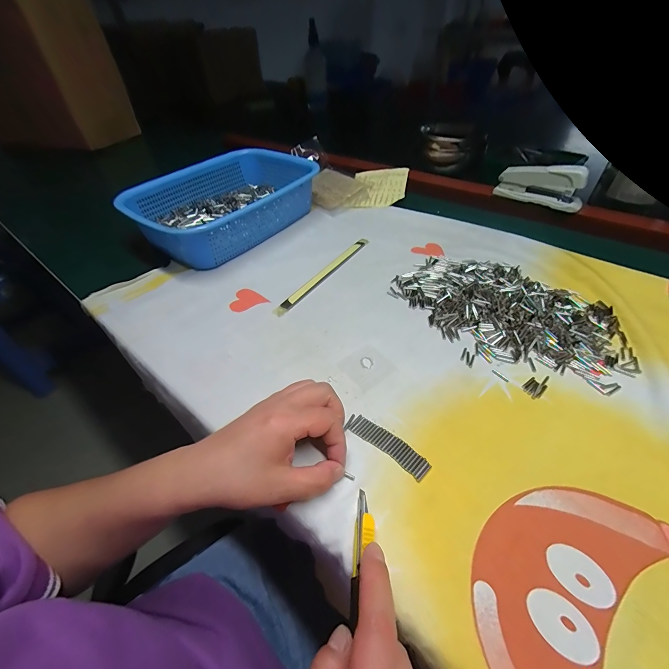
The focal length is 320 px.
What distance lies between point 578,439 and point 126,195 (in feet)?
2.151

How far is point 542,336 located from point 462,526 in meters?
0.214

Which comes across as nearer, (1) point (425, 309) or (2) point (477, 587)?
(2) point (477, 587)

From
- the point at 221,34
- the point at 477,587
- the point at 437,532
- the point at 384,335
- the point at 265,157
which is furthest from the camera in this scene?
the point at 221,34

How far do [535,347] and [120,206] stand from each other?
23.06 inches

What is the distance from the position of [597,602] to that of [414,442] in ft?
0.453

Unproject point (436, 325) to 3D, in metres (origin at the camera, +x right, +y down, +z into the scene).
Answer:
(0.114, -0.010, 0.360)

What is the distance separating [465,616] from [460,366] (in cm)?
19.5

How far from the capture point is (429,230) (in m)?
0.489

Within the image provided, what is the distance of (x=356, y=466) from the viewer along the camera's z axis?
0.837ft

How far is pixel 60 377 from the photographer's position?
64.70 inches

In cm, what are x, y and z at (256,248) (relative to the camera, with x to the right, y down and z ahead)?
(-12.2, -13.4, 49.7)

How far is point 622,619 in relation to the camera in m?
0.188

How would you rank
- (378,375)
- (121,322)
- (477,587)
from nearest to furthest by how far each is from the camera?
(477,587) < (378,375) < (121,322)

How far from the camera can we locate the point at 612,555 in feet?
0.684

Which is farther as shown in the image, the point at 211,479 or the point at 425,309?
the point at 425,309

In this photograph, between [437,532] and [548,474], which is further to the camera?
[548,474]

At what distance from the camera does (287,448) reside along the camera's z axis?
0.742ft

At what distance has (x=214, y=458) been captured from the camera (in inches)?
8.58

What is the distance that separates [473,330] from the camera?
0.349 metres

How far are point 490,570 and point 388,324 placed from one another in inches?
9.19

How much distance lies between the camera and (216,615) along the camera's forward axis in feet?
1.101

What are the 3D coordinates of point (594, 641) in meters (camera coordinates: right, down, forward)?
(0.148, 0.175, 0.182)
